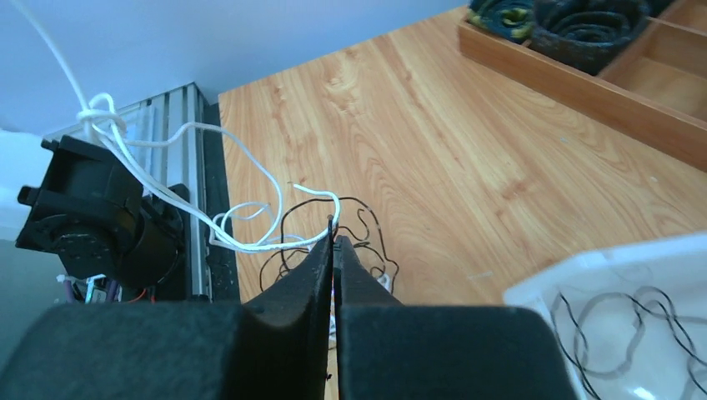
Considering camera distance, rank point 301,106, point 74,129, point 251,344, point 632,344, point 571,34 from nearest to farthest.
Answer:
point 251,344 < point 632,344 < point 571,34 < point 301,106 < point 74,129

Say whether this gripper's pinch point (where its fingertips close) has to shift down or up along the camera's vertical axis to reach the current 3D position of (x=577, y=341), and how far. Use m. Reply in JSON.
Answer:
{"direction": "down", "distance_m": 0.086}

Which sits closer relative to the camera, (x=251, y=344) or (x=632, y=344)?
(x=251, y=344)

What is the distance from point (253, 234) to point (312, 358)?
0.332 metres

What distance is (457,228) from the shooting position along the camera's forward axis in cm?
33.4

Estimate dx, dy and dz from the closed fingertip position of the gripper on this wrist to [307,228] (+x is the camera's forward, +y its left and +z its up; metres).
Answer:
(0.219, 0.038, -0.012)

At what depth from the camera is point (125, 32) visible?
0.479 meters

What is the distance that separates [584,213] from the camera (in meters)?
0.317

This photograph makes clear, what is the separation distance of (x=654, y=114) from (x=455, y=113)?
0.588ft

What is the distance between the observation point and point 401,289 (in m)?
0.313

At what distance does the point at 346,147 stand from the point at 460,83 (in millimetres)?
164

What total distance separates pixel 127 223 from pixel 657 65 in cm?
52.3

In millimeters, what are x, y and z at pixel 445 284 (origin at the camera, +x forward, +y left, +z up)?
(307, -82, -74)

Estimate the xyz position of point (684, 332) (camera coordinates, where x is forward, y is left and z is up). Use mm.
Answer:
(252, -236, -96)

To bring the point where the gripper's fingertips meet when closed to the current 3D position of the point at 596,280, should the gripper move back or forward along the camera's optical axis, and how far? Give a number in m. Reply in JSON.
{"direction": "forward", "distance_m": 0.084}

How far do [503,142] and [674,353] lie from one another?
0.221m

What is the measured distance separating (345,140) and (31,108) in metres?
0.476

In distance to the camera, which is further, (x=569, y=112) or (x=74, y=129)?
(x=74, y=129)

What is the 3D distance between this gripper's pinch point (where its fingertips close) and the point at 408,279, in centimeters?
18.5

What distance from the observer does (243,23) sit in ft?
1.680

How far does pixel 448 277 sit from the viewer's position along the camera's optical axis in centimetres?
31.1

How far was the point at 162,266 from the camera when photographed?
34.1 cm

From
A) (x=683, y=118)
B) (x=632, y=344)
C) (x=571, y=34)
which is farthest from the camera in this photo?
(x=571, y=34)

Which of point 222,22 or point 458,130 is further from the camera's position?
point 222,22

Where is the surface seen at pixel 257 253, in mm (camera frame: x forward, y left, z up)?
(363, 94, -56)

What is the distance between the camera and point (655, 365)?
0.804 ft

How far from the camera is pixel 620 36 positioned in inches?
13.63
